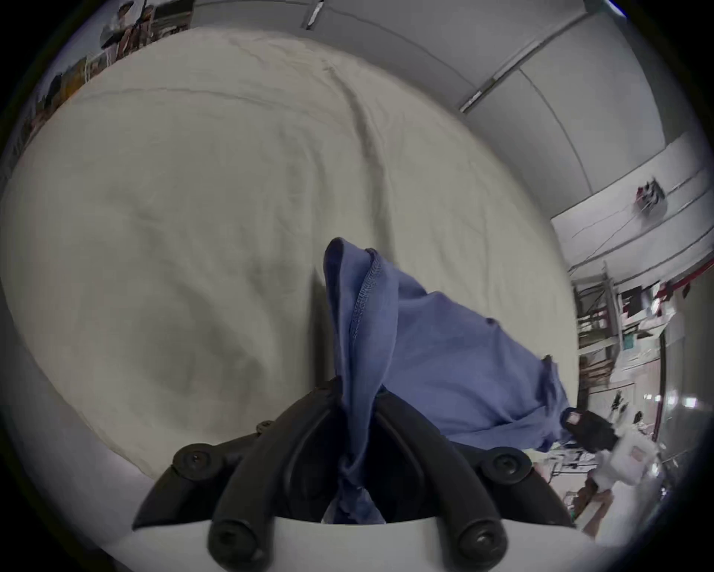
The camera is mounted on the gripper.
<question>What's the distance from my viewpoint to the spot at pixel (243, 255)?</question>
<answer>Close to 0.121 m.</answer>
<question>Pick the nearer of the spot at pixel (245, 126) and the spot at pixel (242, 388).</question>
<answer>The nearer one is the spot at pixel (242, 388).</answer>
<question>the depth at the spot at pixel (450, 353)?</question>
<answer>Somewhere near 0.166 m.</answer>
<question>the depth at the spot at pixel (332, 347)?</question>
<answer>0.133 m.</answer>
<question>How far is the spot at pixel (332, 347) to the spot at pixel (242, 388)?</question>
<answer>Looks like 0.063 m.</answer>
<question>Nearer to camera: the spot at pixel (333, 156), or the spot at pixel (298, 418)?</question>
<answer>The spot at pixel (298, 418) sits closer.</answer>
